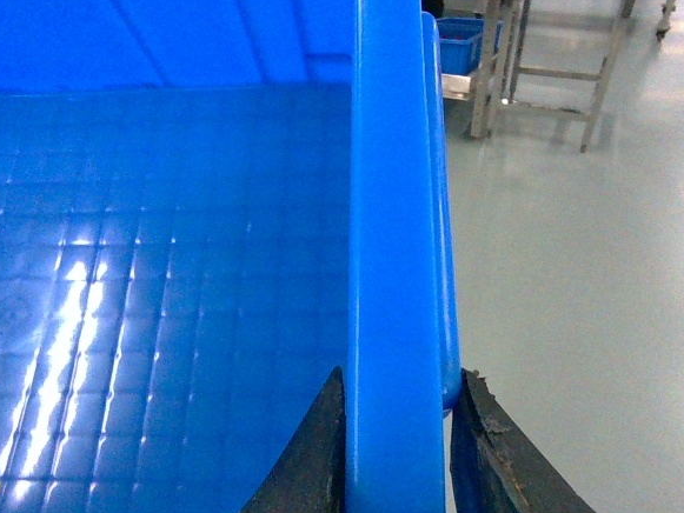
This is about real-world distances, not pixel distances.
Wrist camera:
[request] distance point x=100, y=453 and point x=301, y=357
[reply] Roughly 108 millimetres.
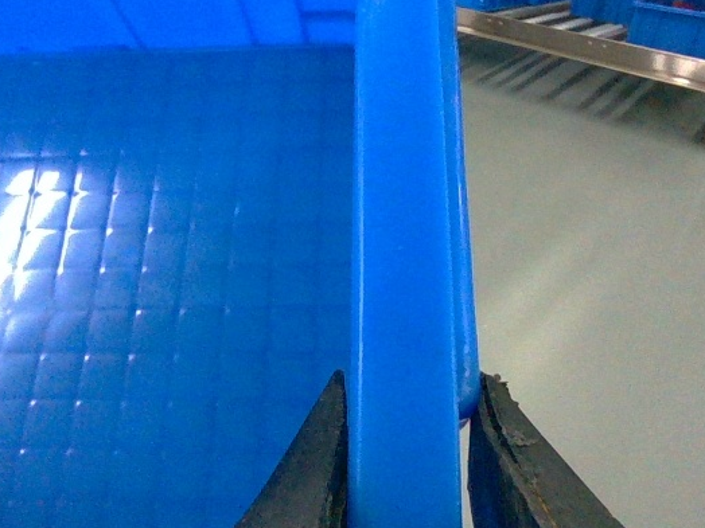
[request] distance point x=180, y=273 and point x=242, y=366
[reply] Roughly 52 millimetres.
